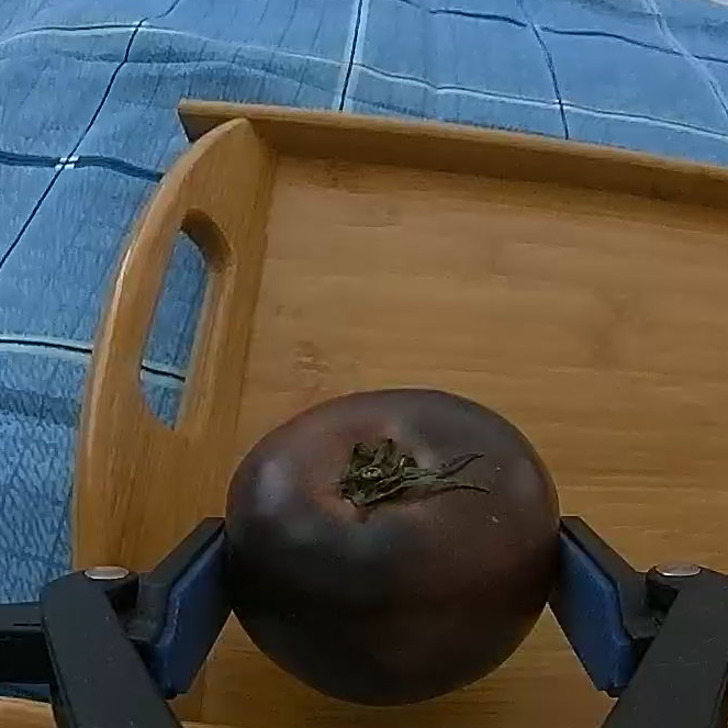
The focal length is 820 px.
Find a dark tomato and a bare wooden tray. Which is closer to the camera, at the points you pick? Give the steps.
Dark tomato: pixel (391, 544), depth ~ 12.3 cm
Bare wooden tray: pixel (622, 324), depth ~ 27.9 cm
Comparison: 12.3 < 27.9
Answer: dark tomato
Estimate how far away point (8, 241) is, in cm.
27.2
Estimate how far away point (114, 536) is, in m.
0.17
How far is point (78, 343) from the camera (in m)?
0.24
